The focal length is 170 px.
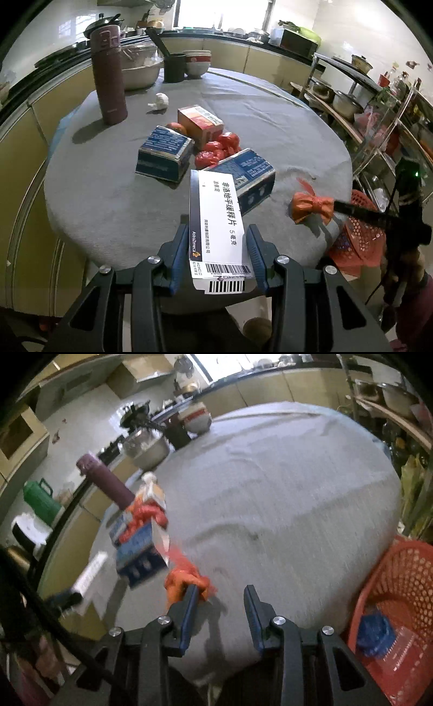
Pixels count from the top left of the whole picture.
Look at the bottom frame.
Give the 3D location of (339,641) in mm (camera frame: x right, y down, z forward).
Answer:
(58, 46, 54)

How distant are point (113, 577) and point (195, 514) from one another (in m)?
0.210

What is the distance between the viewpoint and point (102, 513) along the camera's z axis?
0.635 metres

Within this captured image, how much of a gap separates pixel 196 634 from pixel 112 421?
3.660 metres

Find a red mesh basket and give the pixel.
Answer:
[392, 584]

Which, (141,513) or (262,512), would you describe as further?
(141,513)

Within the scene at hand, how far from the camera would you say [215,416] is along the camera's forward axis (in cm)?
124.9

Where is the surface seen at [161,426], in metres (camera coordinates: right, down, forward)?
(-0.216, -0.451, 0.484)

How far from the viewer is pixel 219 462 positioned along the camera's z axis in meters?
0.320

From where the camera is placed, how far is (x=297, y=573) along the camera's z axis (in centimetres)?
13.8

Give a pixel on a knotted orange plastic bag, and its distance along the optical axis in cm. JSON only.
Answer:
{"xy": [184, 579], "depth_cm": 13.3}

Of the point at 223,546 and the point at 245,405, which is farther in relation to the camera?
the point at 245,405

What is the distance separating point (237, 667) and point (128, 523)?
292 millimetres

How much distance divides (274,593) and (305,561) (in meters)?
0.041

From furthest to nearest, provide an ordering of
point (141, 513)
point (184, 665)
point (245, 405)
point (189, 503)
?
point (245, 405) → point (189, 503) → point (141, 513) → point (184, 665)

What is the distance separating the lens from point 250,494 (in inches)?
8.80

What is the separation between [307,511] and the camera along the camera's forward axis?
16.4 cm

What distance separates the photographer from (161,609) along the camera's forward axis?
0.188 m

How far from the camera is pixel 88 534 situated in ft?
1.902
